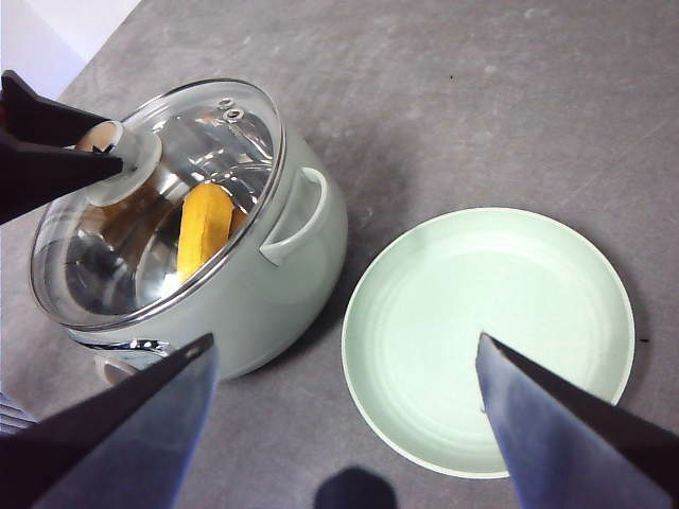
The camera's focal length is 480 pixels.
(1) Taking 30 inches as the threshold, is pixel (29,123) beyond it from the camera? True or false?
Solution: False
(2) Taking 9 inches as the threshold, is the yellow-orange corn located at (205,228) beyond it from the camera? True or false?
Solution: True
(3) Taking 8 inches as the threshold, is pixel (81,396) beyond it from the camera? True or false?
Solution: True
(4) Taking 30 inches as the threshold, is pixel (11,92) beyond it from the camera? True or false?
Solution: False
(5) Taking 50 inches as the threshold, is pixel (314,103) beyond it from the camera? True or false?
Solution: False
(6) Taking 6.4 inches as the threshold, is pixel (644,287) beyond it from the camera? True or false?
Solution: True
